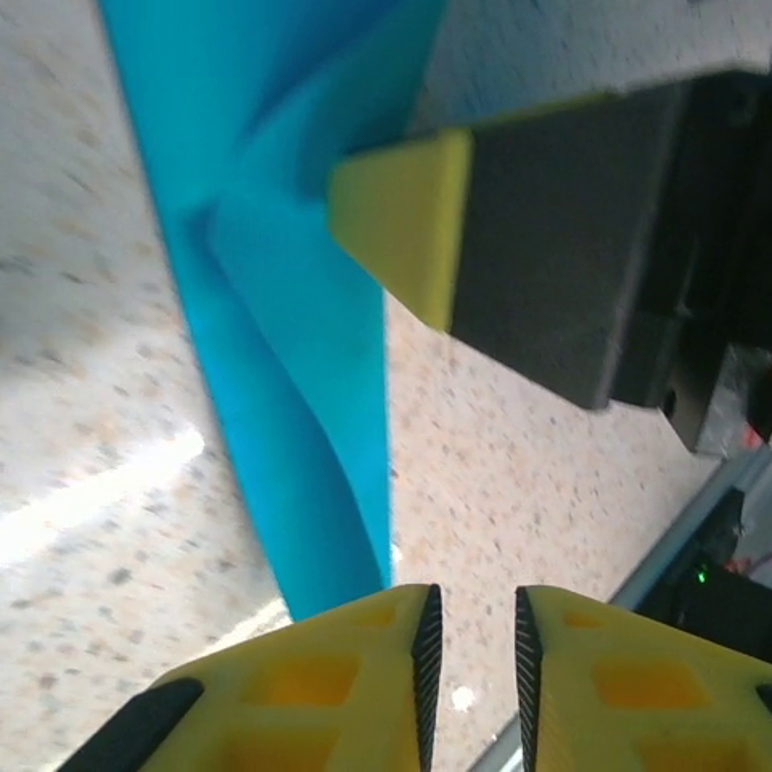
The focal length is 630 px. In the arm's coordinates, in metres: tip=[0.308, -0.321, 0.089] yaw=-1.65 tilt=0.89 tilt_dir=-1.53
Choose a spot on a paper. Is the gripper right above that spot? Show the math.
Paper: pixel (283, 369)
Spot straight below the gripper: (212, 458)
Offset right in the picture ~ 0.019 m
Offset up in the picture ~ 0.018 m
Picture right, in the arm's axes = (cos(yaw), sin(yaw)) = (cos(-1.65), sin(-1.65)) = (-0.079, -0.997)
Picture up, in the arm's axes = (-sin(yaw), cos(yaw)) = (0.997, -0.079)
Move = offset right * picture right + offset up * picture up = 0.019 * (-0.079, -0.997) + 0.018 * (0.997, -0.079) = (0.016, -0.020) m
New position = tip + move = (0.308, -0.321) + (0.016, -0.020) = (0.324, -0.341) m
Distance to move = sqrt(0.016**2 + (-0.020)**2) = 0.026 m
Lined up (within 0.02 m)? 0.026 >= 0.02, so no
